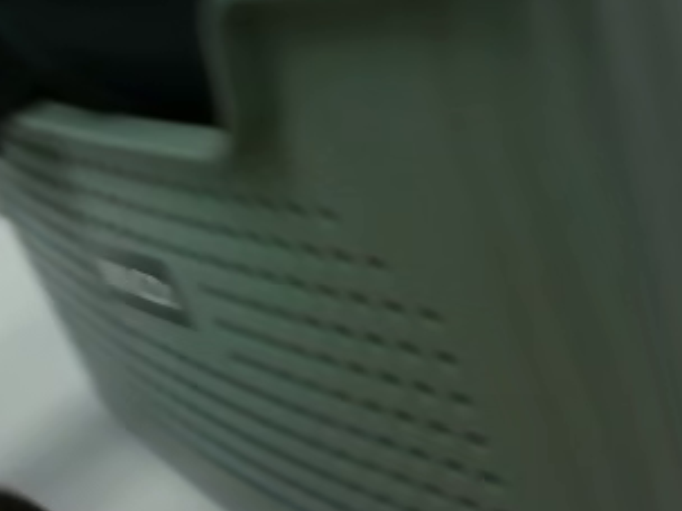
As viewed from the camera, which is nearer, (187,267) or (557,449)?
(557,449)

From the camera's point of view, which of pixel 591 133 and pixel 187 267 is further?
pixel 187 267

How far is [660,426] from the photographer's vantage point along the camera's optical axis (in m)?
0.247

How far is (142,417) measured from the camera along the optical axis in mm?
476

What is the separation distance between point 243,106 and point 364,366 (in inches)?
2.78

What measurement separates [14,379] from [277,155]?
15.79 inches

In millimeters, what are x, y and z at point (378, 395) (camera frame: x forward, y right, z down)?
(300, 8, 31)

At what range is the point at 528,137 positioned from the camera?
221 mm

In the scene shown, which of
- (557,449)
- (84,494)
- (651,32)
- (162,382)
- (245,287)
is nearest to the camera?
(651,32)

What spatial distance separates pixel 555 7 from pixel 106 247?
0.206m

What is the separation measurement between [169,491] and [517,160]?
11.87 inches

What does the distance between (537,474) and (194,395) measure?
15.1 centimetres

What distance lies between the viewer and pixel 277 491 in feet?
1.273

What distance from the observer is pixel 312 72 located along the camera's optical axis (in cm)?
24.1

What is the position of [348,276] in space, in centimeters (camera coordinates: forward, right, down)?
(27.8, 0.2, 0.4)

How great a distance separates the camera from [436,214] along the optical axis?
0.244 meters

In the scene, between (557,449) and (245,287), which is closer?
(557,449)

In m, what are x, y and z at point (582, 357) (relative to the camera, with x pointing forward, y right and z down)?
(0.245, 0.042, 0.018)

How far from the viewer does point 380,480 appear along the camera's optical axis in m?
0.325

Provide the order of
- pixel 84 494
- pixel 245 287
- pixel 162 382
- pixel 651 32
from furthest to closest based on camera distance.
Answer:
pixel 84 494 > pixel 162 382 > pixel 245 287 > pixel 651 32

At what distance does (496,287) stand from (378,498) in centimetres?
10.4

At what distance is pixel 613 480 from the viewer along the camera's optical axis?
0.259 meters

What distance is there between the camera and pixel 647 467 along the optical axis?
0.832 feet
